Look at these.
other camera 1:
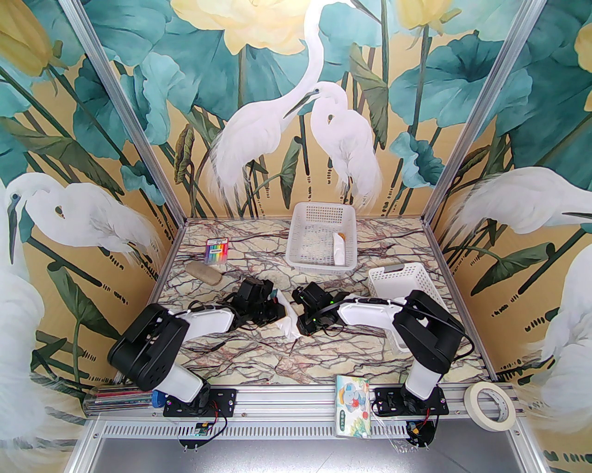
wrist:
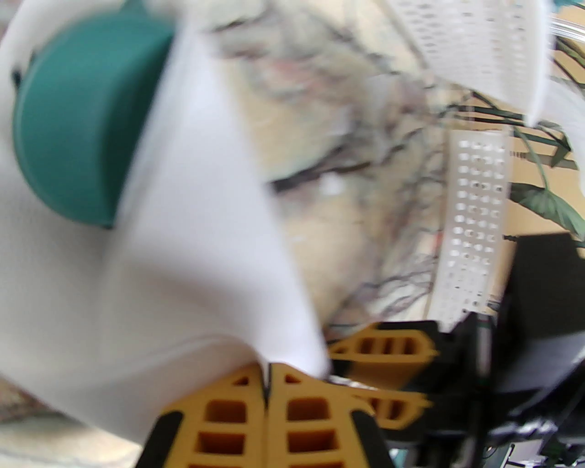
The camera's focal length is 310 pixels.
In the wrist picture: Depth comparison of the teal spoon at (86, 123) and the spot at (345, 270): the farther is the spot at (345, 270).
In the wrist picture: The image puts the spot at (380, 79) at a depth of 0.157 meters.
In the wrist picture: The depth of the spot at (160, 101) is 0.065 meters.
